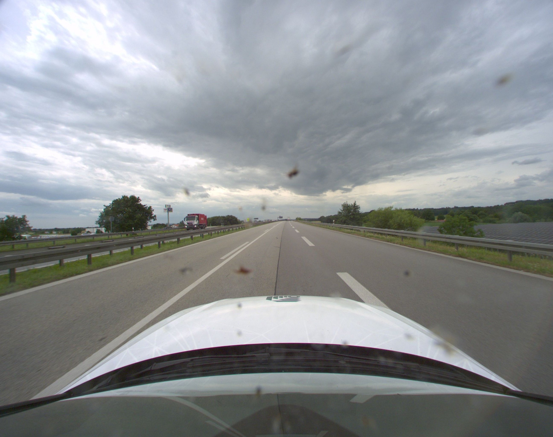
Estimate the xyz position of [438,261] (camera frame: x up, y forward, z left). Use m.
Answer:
(-1.45, 6.80, -5.19)

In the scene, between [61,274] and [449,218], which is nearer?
[61,274]

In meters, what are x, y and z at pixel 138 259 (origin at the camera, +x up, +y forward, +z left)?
(-1.59, 7.85, 5.38)

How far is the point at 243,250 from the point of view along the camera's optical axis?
9.81 m

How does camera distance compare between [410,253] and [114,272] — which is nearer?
[114,272]

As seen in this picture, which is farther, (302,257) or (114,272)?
(302,257)

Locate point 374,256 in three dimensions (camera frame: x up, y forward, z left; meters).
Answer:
(-1.49, 8.03, -3.67)

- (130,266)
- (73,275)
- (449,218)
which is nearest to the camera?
(73,275)

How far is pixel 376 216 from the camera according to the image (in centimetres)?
2620

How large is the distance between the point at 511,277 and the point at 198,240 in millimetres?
14681

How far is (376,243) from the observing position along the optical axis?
39.1 feet

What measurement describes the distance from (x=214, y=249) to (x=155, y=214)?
55035 millimetres

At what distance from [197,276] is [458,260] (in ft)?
27.6

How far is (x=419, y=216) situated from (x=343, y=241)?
1445 centimetres

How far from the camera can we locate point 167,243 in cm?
1261

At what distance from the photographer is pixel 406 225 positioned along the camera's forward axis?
2257 centimetres

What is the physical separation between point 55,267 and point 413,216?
26.7 metres

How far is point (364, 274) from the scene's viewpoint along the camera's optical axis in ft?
17.8

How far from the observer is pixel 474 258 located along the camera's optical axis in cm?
711

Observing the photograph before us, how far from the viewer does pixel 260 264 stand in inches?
267

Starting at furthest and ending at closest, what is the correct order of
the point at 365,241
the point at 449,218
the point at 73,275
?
the point at 449,218, the point at 365,241, the point at 73,275

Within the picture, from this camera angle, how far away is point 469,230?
20311 millimetres

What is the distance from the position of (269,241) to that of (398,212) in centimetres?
1629
